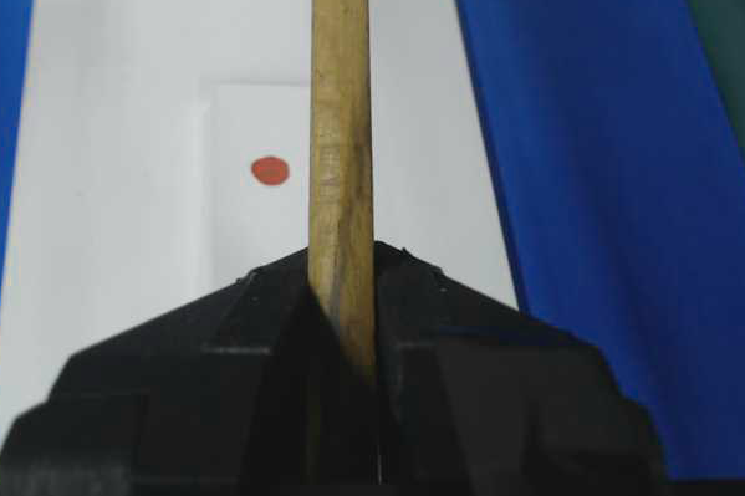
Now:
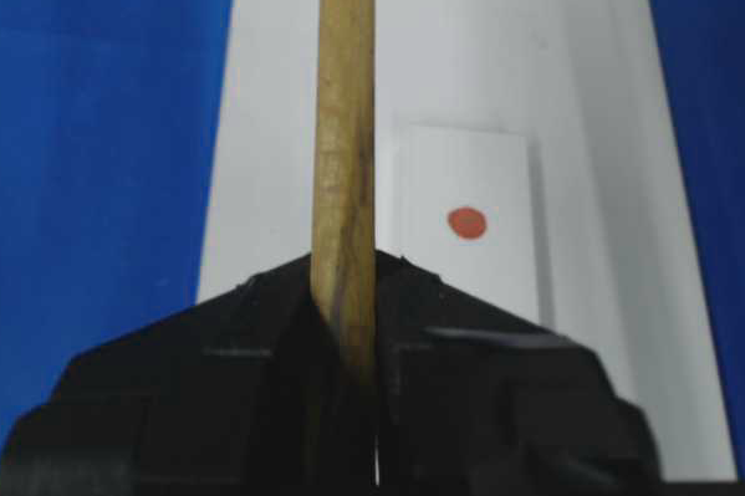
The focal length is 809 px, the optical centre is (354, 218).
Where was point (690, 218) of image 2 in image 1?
[485, 160]
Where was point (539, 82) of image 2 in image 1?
hidden
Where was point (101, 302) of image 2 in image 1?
out of view
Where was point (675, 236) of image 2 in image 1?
[469, 176]
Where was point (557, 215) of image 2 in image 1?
hidden
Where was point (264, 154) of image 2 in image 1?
[72, 117]
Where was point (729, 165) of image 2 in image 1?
[520, 111]
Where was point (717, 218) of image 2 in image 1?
[508, 158]
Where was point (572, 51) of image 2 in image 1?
[375, 11]
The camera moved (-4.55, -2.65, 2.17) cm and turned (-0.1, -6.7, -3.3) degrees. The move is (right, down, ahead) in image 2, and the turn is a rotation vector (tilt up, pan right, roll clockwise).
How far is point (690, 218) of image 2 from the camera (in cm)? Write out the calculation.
Same point in image 1: (485, 160)
Lens distortion: small
Corrected for the turn = (485, 160) rotated by (0.1, 6.7, 3.3) degrees = (588, 168)
Parallax in x = 588 − 690 = -102 px
Pixels from centre = 588 − 354 = 234 px
Depth = (focal length × move right − pixels from centre × move ahead) ÷ parallax = (809 × (-4.55) − 234 × 2.17) ÷ (-102) = (-3680.95 − 507.78) ÷ (-102) = -4188.73 ÷ (-102) = 41.1 cm
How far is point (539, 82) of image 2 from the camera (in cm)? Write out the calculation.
Same point in image 1: hidden, so can't triangulate
Estimated depth ≈ 42.4 cm
